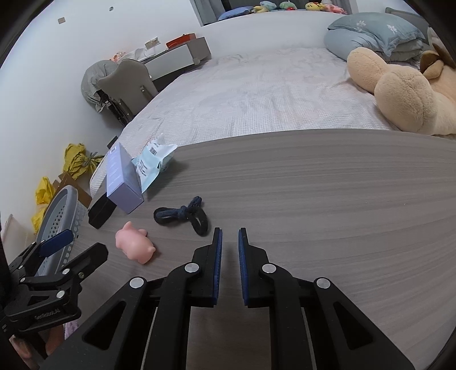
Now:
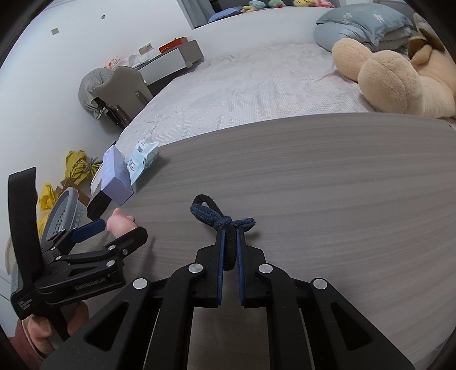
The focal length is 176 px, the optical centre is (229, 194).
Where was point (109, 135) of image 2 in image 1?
[110, 129]
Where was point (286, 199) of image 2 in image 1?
[326, 223]
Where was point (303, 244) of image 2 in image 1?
[344, 270]
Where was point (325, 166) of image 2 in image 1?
[361, 188]
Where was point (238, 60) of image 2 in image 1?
[247, 60]
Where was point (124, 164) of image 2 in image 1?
[132, 166]
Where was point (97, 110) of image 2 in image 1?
[99, 103]
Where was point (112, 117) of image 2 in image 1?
[114, 111]
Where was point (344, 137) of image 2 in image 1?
[375, 157]
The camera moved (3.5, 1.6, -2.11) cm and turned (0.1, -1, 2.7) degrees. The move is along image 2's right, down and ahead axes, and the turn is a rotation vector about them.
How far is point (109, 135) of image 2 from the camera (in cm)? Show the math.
In image 1: (110, 129)
Lens distortion: too large to triangulate
Depth ~ 139.7 cm
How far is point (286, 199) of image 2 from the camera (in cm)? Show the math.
In image 1: (326, 223)
Lens distortion: too large to triangulate
Depth ~ 15.0 cm
